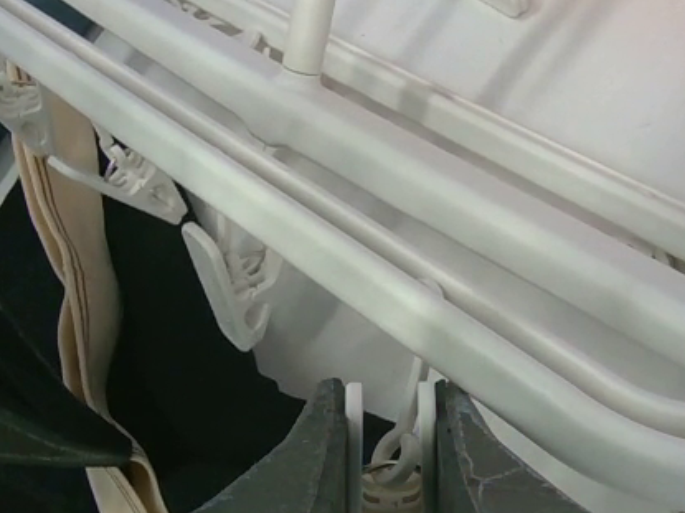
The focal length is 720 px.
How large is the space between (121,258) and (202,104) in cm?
7.9

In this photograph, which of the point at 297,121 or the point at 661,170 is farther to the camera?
the point at 661,170

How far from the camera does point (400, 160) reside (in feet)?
0.682

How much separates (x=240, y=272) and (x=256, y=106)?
5.6cm

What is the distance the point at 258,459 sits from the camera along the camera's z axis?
10.29 inches

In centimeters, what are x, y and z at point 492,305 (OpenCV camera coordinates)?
(3.1, 1.0, 14.5)

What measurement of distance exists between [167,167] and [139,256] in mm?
127

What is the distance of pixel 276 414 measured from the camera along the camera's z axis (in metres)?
0.267

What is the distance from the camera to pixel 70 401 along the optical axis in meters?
0.235

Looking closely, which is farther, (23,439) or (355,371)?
(355,371)

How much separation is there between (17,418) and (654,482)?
6.79 inches

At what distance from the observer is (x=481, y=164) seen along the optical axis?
0.888 ft

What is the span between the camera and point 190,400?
0.276m

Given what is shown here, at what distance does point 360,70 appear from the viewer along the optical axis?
286 millimetres

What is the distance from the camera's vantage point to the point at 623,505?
0.697ft

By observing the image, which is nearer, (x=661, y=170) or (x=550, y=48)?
(x=661, y=170)

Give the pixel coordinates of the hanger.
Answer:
[433,309]

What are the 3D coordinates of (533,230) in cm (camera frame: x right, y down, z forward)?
(5.1, -0.7, 18.6)

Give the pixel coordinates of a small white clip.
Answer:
[388, 485]
